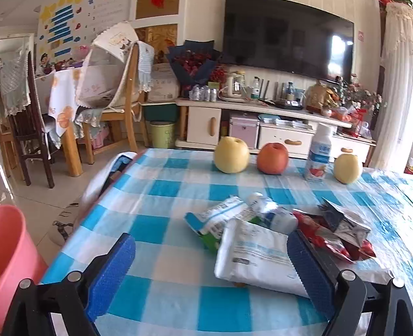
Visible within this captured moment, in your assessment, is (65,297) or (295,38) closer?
(65,297)

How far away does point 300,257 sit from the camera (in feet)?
0.295

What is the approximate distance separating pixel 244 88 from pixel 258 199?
1.470 metres

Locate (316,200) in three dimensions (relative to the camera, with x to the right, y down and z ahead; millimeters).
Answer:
(223, 63, 359)

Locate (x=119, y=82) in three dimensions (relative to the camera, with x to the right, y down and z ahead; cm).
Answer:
(-61.9, -61.5, 125.0)

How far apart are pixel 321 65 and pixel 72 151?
7.026 feet

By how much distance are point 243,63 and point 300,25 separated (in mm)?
665

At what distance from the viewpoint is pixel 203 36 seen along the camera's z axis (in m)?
1.460

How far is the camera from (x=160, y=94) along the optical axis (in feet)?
5.084

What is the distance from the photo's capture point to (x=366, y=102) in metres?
1.353

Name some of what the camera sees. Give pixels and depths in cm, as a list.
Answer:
- white pack (257, 256): 20.1 cm
- white-green packet (214, 220): 26.1 cm
- TV cabinet (279, 122): 147.0 cm
- green bin (161, 134): 161.2 cm
- red apple (273, 158): 42.4 cm
- small milk bottle (318, 155): 39.8 cm

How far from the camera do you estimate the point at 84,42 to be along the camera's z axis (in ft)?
5.003

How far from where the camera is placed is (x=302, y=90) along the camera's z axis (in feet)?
5.088

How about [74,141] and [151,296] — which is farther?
[74,141]

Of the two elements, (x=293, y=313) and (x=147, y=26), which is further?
(x=147, y=26)

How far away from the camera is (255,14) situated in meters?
1.274

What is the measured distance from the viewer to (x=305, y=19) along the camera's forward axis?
1.224 metres

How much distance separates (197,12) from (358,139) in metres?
1.779
